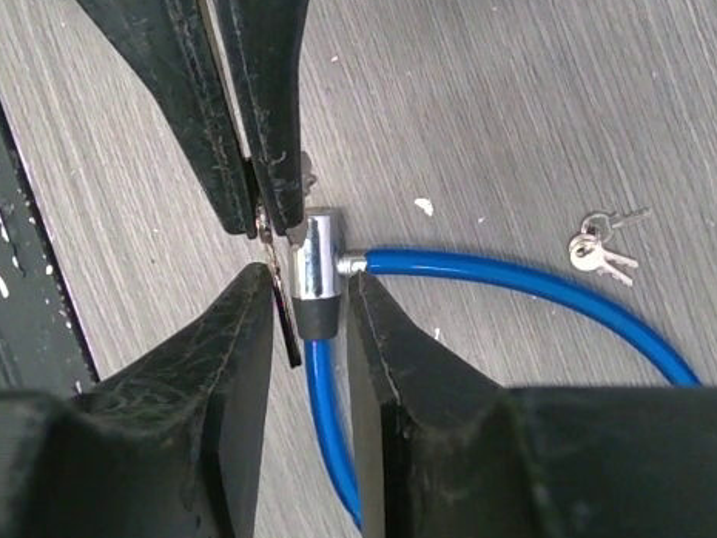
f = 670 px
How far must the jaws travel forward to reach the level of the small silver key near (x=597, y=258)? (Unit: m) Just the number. 0.098
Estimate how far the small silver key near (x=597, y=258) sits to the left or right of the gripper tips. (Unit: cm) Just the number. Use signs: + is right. 13.2
